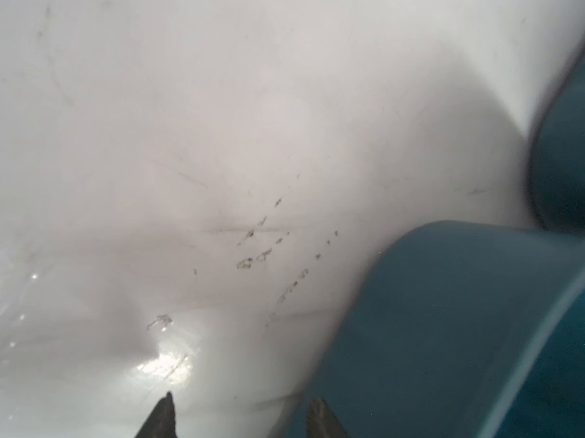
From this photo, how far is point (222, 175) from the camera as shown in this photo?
10.5cm

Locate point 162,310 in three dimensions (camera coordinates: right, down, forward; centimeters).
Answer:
(-4.4, 2.9, 10.3)

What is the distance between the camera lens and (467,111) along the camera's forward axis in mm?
155

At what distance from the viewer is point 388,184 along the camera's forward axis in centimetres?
14.1

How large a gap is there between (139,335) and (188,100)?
73mm

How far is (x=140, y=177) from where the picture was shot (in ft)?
0.303

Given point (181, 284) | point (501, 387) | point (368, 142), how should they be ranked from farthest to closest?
point (368, 142)
point (181, 284)
point (501, 387)

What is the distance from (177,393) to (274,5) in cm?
12.7

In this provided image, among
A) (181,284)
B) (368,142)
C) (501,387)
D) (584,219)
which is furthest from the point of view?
(584,219)

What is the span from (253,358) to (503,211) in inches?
5.66

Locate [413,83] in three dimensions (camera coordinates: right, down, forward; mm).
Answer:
(45, -49, 137)

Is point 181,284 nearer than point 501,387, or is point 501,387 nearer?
point 501,387

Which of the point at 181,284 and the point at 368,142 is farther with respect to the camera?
the point at 368,142

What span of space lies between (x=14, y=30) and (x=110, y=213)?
48 mm

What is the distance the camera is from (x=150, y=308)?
0.332ft

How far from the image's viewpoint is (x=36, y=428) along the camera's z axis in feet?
0.292

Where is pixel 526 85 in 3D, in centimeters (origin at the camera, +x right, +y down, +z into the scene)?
(10.6, -5.7, 17.1)

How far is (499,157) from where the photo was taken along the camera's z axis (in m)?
0.172

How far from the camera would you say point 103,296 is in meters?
0.093

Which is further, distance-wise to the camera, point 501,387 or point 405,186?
point 405,186

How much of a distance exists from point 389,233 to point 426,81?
0.058 m

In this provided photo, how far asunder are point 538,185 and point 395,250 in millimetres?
85

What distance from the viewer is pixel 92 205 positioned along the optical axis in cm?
8.7
